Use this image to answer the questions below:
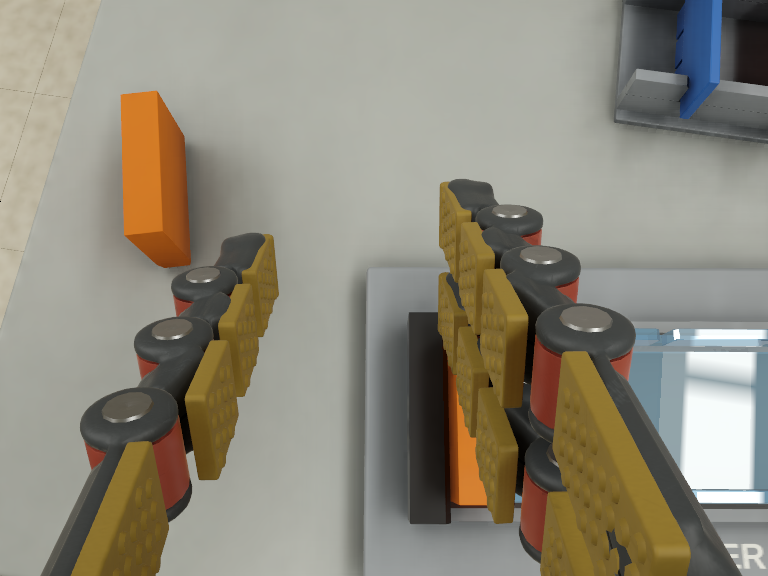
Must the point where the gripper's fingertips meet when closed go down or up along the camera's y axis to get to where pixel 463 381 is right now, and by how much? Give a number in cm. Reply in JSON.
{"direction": "down", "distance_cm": 2.0}

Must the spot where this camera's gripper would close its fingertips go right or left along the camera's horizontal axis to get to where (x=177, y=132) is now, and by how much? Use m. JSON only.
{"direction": "left", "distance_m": 0.080}

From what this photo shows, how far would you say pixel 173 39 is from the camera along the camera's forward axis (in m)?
0.316

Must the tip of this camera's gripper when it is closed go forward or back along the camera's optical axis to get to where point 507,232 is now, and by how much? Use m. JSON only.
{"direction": "back", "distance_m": 0.024}

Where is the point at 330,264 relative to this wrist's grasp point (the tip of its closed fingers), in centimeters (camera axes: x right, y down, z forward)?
(-1.6, -1.1, 11.9)

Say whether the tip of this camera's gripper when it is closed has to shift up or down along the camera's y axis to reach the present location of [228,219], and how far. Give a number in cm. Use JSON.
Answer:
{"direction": "up", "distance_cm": 3.1}

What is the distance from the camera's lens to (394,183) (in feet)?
0.975

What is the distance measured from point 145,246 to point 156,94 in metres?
0.059

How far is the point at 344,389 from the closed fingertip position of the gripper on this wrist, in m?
0.113

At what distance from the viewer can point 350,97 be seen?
0.308 meters

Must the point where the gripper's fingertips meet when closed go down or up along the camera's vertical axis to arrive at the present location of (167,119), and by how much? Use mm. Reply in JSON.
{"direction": "up", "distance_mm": 69}

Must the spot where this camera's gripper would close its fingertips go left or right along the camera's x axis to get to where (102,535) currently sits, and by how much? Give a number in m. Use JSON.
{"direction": "left", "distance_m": 0.029}

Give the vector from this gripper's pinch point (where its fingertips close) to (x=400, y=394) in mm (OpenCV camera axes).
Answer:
(13, 39, 89)

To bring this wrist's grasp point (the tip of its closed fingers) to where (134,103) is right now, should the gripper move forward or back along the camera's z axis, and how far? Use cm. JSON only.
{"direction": "forward", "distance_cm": 9.2}

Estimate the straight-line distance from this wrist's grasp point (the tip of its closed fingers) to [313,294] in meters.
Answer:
0.118

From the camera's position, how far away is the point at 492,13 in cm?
32.0

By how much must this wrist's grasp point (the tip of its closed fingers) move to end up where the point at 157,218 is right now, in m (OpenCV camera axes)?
(-0.076, -0.027, 0.080)

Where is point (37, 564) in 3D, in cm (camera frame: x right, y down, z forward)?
(-13.1, 10.5, 25.7)

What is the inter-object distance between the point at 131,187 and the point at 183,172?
39 mm

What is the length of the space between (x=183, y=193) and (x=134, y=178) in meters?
0.033
